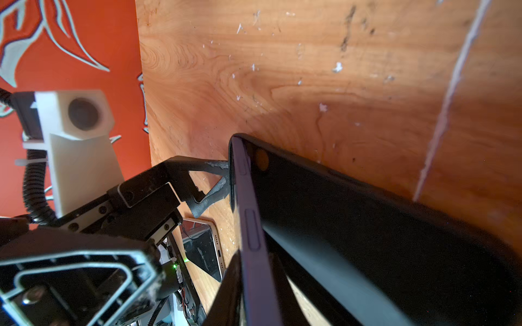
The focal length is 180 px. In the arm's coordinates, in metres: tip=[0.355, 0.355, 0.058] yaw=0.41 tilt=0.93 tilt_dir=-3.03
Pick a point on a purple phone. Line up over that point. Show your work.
Purple phone: at (267, 308)
Where the gripper would land: (303, 230)
Gap right in the picture ≈ 0.033 m (measured in the arm's xy plane; from this camera angle, the point appears left of the landing spot)
Gap up in the picture ≈ 0.019 m (measured in the arm's xy plane; from this camera angle, the point appears below the landing spot)
Picture right, in the arm's axes = (cos(yaw), sin(yaw)) = (cos(0.41), sin(0.41)) = (0.917, 0.399)
Picture up, in the arm's axes = (-sin(yaw), cos(yaw)) = (-0.399, 0.917)
Move = gap right × picture right + gap up × picture up = 0.033 × (0.917, 0.399) + 0.019 × (-0.399, 0.917) = (0.023, 0.031) m
Goal = tip + move = (0.355, 0.355) + (0.023, 0.031) = (0.378, 0.386) m
Length of the move = √(0.023² + 0.031²) = 0.039 m
Lined up to begin with (within 0.02 m)? 0.039 ≥ 0.02, so no
